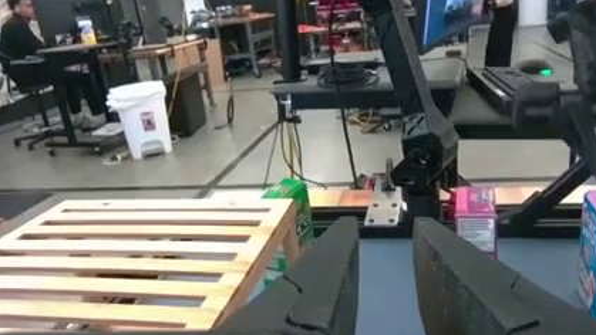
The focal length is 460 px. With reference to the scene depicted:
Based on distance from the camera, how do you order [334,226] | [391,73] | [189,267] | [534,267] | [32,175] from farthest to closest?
[32,175] → [391,73] → [534,267] → [189,267] → [334,226]

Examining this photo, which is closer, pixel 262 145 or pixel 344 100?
pixel 344 100

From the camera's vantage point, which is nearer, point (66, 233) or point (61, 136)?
point (66, 233)

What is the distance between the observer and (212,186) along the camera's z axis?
328.9 centimetres

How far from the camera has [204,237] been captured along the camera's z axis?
395 millimetres

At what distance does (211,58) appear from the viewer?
5.710 meters

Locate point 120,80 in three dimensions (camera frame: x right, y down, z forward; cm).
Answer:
(-171.5, -85.5, 464.6)

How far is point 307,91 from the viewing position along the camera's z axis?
112.6 cm

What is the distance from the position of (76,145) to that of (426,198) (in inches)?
172.11

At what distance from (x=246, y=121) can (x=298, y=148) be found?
3.528 m

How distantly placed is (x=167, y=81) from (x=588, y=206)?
4.586 metres

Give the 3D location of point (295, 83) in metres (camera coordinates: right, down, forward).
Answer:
(-0.005, -0.219, 1.196)

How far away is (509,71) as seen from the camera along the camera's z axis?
49.62 inches

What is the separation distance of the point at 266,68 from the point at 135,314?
20.486ft

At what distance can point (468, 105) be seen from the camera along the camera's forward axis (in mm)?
1099

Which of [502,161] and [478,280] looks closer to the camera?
[478,280]

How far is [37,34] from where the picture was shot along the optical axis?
14.220 feet

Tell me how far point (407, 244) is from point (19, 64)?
15.054ft

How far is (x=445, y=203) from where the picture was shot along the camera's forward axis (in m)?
0.677

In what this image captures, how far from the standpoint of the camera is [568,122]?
43.4cm

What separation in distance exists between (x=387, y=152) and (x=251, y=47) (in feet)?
10.053

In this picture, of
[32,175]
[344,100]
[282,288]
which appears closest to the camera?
[282,288]

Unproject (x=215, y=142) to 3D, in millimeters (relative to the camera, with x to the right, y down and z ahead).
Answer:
(-735, -228, 4278)
